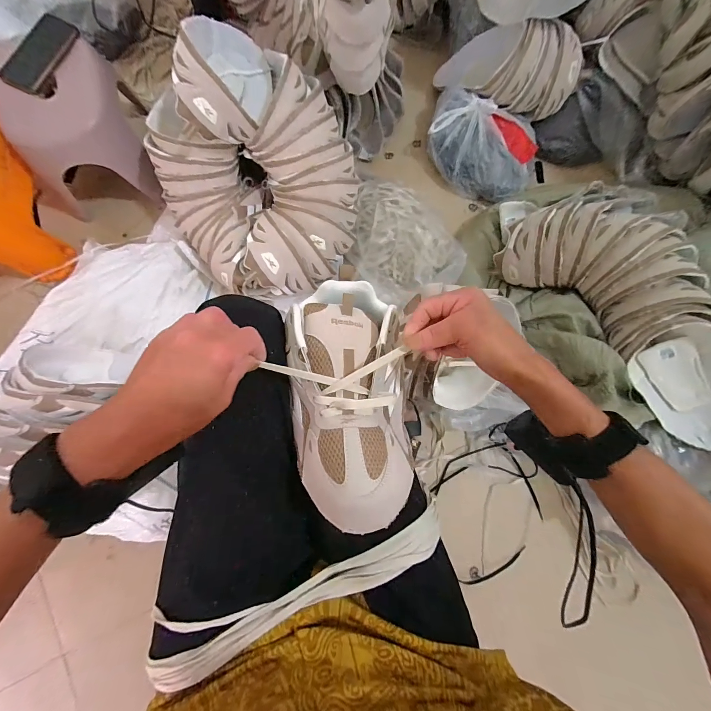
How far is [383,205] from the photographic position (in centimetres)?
69.1

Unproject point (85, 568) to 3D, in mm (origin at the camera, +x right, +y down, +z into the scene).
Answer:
(-515, 406, 606)

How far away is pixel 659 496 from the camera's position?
0.718 feet

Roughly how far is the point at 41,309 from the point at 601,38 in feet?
4.111

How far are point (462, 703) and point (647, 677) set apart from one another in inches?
22.58

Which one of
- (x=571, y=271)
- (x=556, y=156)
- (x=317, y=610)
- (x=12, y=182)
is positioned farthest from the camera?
(x=556, y=156)

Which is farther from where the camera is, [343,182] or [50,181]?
[50,181]

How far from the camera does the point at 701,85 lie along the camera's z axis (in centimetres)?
60.7

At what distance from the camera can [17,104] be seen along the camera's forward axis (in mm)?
603

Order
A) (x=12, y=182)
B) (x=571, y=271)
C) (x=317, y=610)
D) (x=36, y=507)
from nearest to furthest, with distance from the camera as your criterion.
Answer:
(x=36, y=507) < (x=317, y=610) < (x=571, y=271) < (x=12, y=182)

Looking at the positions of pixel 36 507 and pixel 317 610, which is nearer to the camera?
pixel 36 507

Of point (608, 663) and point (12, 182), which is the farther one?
point (12, 182)

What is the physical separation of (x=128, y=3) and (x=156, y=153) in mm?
610

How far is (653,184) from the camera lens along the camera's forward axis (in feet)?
2.433

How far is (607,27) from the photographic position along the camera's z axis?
0.670 metres

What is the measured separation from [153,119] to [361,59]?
0.396m

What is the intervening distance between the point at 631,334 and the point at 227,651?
71.9 centimetres

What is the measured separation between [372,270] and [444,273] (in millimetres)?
167

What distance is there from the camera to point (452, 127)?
72.2 centimetres

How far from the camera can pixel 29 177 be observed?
665 mm

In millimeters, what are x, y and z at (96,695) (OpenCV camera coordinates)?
(-473, 622, 581)

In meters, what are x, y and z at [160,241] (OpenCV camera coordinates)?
(-0.435, -0.254, 0.710)

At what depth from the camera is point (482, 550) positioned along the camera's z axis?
0.646 metres
